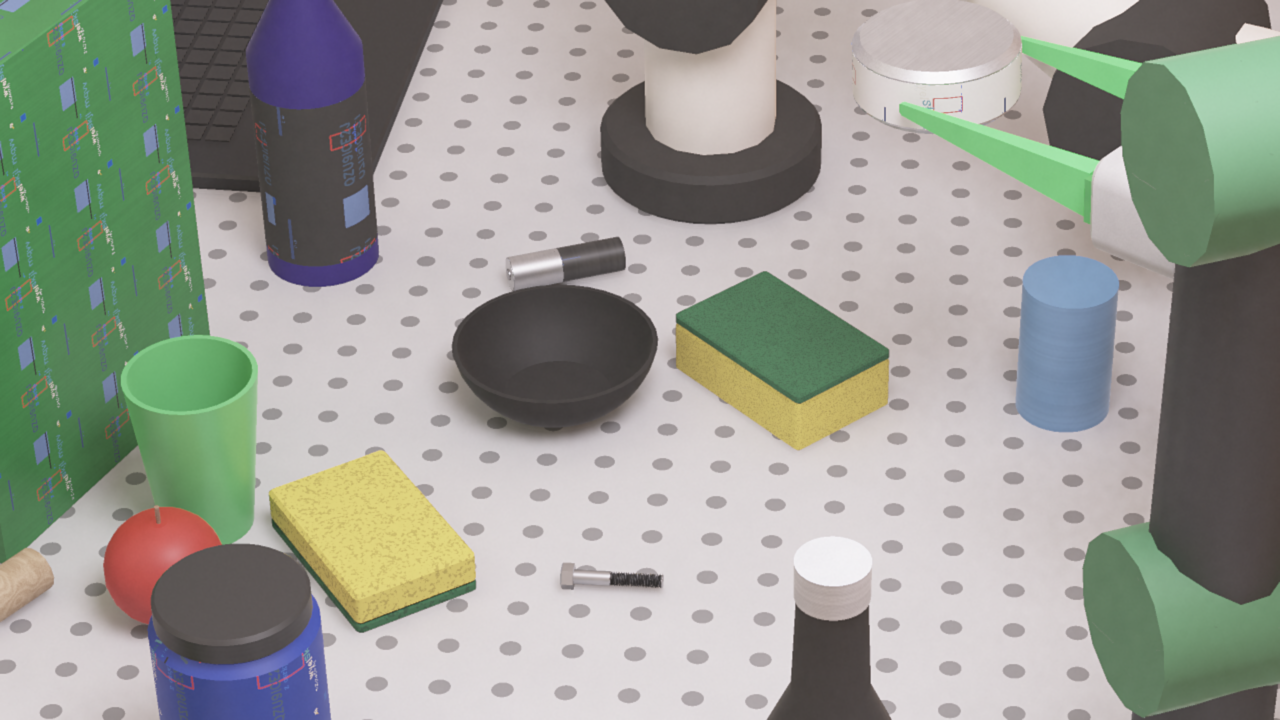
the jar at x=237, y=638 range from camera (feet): 4.8
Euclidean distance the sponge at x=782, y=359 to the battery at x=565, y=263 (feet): 0.6
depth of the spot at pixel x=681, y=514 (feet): 5.7
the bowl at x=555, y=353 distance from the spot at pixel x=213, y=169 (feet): 1.0
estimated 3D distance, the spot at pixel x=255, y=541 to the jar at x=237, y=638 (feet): 0.9
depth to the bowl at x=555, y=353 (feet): 6.1
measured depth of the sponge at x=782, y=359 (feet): 5.9
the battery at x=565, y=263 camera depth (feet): 6.3
